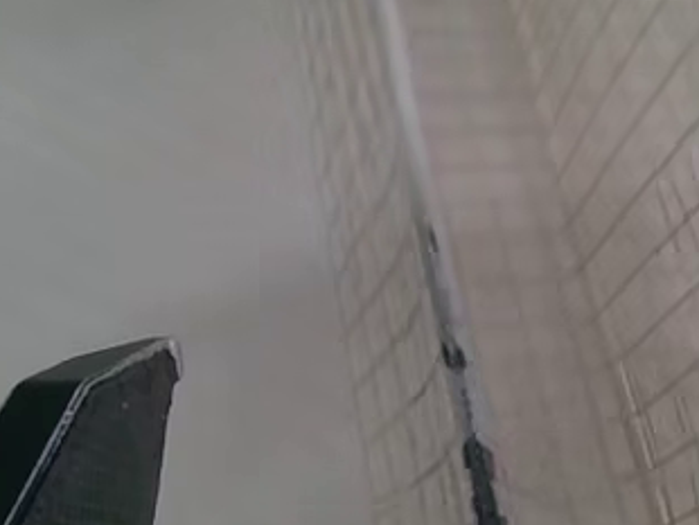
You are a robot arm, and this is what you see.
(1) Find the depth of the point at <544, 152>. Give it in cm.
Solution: 25.7
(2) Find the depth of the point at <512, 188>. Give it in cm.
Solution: 25.0
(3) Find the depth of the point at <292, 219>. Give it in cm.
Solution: 23.2
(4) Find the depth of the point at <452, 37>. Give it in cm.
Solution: 27.3
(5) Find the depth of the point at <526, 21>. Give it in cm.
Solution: 27.9
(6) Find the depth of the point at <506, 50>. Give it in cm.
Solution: 27.3
